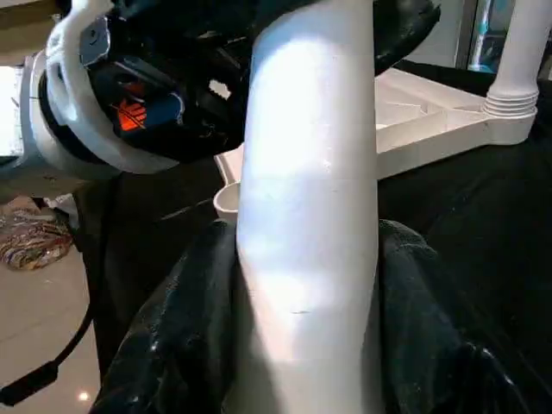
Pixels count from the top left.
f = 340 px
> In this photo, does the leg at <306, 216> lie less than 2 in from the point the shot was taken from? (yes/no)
no
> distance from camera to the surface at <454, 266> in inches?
about 10.7 in
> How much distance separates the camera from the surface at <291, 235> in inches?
about 3.2 in
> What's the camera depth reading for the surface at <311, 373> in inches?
about 3.0 in
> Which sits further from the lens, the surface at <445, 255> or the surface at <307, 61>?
the surface at <445, 255>
